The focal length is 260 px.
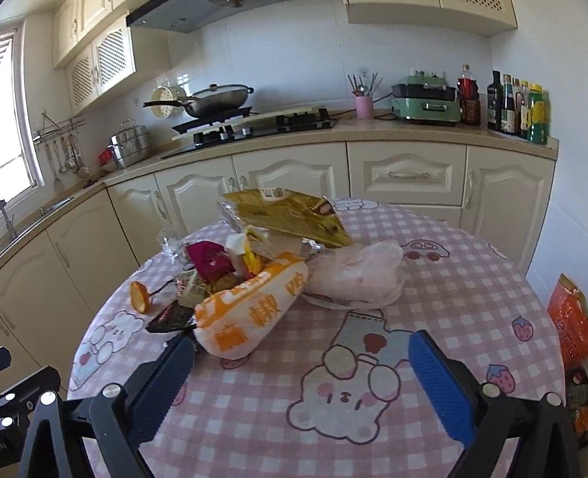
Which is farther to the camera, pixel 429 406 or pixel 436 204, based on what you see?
pixel 436 204

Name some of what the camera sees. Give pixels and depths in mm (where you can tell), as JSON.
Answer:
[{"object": "orange bag", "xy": [572, 325]}, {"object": "pan", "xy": [217, 99], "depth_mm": 1031}, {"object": "orange-and-white bag", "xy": [251, 312], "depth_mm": 199}, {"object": "gold foil bag", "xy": [294, 219], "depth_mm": 276}, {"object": "clear plastic bag", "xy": [357, 278]}, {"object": "worktop", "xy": [383, 136], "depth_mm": 751}]

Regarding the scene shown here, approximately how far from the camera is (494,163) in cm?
67.2

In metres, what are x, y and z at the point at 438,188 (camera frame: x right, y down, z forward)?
(0.483, -0.178, 0.783)

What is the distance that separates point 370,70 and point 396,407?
138.6cm

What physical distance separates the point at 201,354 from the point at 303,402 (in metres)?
0.111

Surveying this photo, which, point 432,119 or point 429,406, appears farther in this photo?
point 432,119

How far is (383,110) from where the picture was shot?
115.2 centimetres

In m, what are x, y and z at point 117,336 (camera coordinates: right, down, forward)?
(-0.219, 0.114, 0.254)

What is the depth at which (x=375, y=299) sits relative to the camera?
22.8cm

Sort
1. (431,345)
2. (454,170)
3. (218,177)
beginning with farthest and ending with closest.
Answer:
(218,177) → (454,170) → (431,345)

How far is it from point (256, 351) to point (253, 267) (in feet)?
0.259

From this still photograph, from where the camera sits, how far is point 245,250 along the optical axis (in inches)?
9.53

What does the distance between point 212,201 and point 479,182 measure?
101.1cm

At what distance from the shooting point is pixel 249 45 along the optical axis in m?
1.146

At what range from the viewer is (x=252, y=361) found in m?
0.210

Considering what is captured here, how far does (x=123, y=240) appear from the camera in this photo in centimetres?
126.8

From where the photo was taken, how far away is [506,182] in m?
0.685
